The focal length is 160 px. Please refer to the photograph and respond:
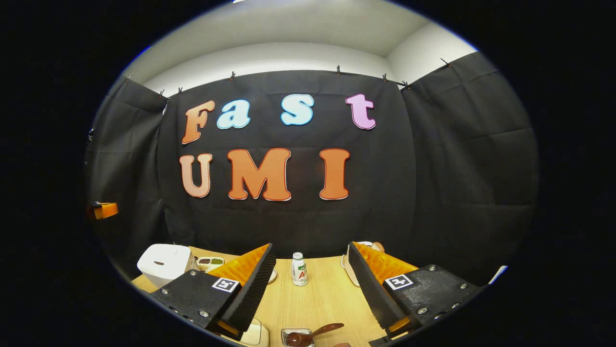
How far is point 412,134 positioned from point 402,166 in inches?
10.88

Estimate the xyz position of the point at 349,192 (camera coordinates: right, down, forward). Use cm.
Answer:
(21.6, 9.4, 81.4)

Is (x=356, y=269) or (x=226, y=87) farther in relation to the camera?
(x=226, y=87)

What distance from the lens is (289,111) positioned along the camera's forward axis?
2.652 ft

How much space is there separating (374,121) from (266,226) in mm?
947

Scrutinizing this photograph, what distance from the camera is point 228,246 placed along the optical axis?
0.792m

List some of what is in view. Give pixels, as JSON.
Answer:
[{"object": "rounded white rice cooker", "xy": [163, 262]}, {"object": "wooden spoon", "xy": [313, 334]}]

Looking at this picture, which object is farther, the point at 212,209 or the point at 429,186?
the point at 212,209

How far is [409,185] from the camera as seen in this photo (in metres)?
0.825

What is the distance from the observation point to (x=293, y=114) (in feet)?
2.658

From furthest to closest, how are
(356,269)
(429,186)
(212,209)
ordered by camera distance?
(212,209) > (429,186) > (356,269)

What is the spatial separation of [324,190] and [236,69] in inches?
48.83

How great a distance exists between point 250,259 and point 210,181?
87.1cm

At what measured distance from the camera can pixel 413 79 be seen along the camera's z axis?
2.709 feet

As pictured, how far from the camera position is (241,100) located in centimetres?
80.5

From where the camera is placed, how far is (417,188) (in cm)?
77.4

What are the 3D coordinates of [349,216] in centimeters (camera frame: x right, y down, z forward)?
(22.1, 24.5, 81.3)

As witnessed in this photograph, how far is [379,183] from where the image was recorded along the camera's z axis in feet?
2.691
